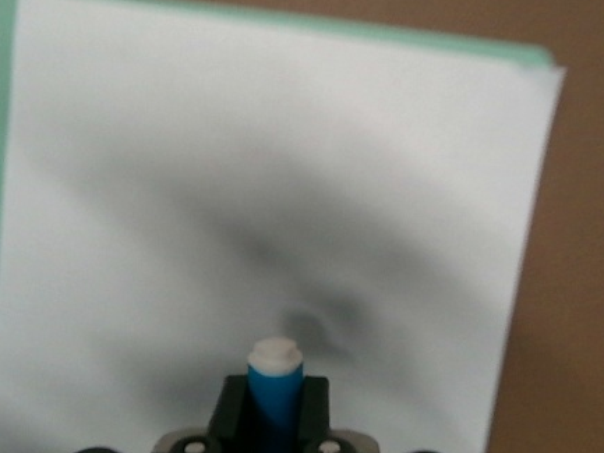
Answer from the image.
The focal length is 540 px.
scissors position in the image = no scissors in this image
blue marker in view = yep
